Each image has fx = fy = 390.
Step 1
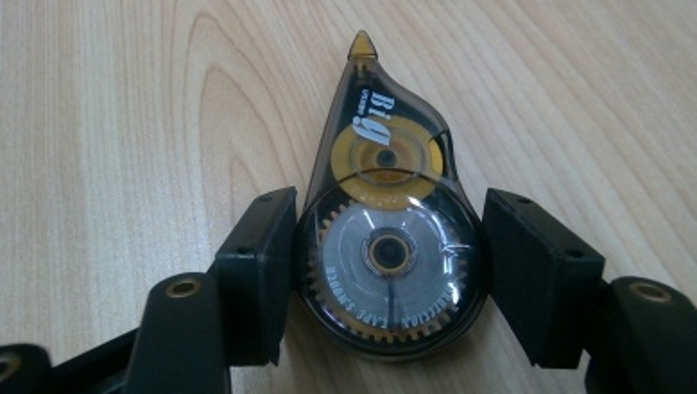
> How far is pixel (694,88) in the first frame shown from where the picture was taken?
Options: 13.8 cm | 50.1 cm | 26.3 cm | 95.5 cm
13.8 cm
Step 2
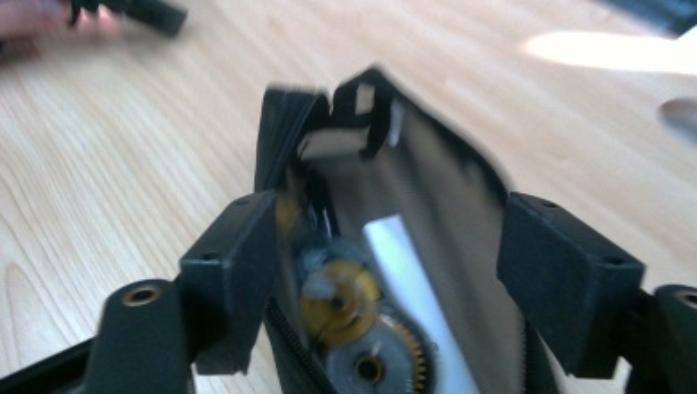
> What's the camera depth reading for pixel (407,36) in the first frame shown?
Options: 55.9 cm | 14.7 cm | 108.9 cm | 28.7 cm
14.7 cm
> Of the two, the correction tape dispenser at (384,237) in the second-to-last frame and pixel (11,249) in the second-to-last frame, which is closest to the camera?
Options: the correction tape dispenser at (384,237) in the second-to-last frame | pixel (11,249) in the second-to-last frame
the correction tape dispenser at (384,237) in the second-to-last frame
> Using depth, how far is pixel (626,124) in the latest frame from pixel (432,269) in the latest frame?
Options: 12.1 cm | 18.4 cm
18.4 cm
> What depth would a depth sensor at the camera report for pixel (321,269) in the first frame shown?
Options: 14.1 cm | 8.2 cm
8.2 cm
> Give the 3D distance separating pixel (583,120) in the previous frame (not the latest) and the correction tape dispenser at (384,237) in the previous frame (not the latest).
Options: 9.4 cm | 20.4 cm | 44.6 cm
9.4 cm
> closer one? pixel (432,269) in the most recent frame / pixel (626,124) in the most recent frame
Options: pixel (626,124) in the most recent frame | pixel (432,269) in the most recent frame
pixel (432,269) in the most recent frame
